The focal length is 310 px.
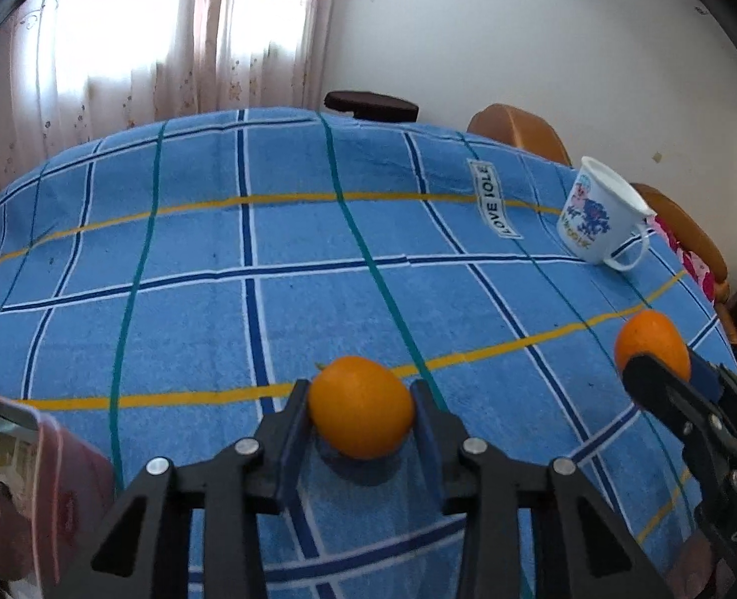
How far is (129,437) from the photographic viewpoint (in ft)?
0.307

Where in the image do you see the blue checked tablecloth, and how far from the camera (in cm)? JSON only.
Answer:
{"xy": [321, 280], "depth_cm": 17.9}

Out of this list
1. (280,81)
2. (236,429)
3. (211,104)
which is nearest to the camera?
(236,429)

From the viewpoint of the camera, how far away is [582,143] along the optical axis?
173.3cm

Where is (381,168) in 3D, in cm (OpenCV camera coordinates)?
(1.2, -11.5, 25.1)

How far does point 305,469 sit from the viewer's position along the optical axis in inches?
4.17

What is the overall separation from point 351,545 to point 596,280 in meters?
0.318

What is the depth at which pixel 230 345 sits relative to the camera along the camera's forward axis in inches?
5.42

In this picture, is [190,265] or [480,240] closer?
[190,265]

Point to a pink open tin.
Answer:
(44,470)

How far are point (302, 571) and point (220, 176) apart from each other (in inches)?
10.27

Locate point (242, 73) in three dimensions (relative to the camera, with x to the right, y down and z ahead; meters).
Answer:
(-0.618, -1.138, 1.120)

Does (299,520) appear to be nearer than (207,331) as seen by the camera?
Yes

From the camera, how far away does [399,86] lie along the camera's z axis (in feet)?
6.103

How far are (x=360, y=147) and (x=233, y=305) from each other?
0.176 m

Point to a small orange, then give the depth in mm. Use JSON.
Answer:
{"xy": [362, 406], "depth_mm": 95}

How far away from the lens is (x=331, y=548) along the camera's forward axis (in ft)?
0.278

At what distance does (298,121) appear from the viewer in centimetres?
23.2

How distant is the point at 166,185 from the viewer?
200mm

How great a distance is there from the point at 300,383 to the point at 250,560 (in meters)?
0.073
